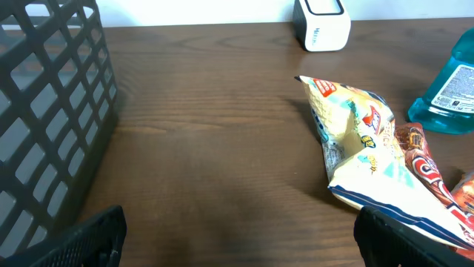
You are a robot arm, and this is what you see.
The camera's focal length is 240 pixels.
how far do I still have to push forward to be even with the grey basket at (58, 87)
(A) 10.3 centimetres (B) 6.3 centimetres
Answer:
A
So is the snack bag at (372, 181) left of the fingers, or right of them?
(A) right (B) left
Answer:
A
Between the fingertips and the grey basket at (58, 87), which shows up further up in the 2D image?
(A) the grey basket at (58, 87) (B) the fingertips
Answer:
A
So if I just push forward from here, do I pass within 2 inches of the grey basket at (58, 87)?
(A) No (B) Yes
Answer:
A
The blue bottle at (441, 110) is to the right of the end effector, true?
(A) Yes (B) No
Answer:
A
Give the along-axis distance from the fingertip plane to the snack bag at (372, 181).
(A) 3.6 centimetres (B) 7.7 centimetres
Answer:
B
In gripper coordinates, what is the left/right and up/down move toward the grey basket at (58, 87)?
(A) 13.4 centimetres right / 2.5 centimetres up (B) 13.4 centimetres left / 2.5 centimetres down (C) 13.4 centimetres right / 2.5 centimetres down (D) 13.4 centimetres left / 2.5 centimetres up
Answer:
D
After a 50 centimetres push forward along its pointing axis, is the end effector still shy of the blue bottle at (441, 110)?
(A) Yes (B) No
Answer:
B
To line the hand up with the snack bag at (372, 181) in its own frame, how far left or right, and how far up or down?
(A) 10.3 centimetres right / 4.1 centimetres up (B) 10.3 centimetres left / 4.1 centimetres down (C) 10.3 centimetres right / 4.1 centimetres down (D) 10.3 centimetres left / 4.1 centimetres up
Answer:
C
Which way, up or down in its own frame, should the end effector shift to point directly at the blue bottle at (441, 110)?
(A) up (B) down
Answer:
B
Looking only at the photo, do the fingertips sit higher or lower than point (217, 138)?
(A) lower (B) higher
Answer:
A
